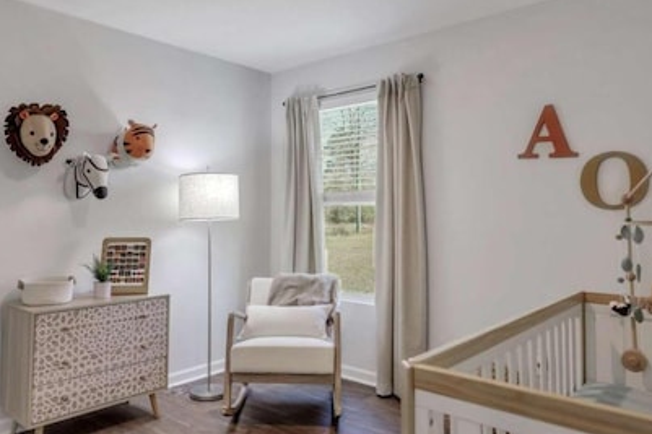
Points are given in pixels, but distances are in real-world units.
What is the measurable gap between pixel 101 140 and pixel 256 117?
1.36 m

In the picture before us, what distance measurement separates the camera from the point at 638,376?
2328 mm

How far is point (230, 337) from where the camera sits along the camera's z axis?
9.71ft

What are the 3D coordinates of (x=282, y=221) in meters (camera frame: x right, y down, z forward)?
(-0.38, 0.05, 4.15)

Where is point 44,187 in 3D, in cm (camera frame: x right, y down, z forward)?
(-164, -17, 280)

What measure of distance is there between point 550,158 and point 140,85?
8.54ft

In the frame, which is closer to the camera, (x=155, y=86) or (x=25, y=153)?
(x=25, y=153)

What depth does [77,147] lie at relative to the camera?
2.95 m

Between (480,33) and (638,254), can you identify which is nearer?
(638,254)

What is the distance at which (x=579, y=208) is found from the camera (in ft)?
9.18

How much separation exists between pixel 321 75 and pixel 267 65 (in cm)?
47

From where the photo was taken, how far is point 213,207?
10.6ft

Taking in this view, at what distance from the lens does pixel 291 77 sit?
4.09 metres

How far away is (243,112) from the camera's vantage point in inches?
157

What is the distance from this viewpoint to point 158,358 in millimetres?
2896

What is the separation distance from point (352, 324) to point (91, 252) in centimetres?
188

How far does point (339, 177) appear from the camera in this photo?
3.85 meters

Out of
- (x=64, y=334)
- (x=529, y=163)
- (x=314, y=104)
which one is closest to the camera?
(x=64, y=334)

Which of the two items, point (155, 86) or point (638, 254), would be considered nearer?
point (638, 254)

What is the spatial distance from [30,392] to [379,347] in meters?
2.09

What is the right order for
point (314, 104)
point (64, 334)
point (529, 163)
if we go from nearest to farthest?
point (64, 334) → point (529, 163) → point (314, 104)

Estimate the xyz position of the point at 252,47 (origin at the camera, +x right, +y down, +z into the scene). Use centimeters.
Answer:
(-53, -121, 358)

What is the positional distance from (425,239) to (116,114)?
2172 millimetres
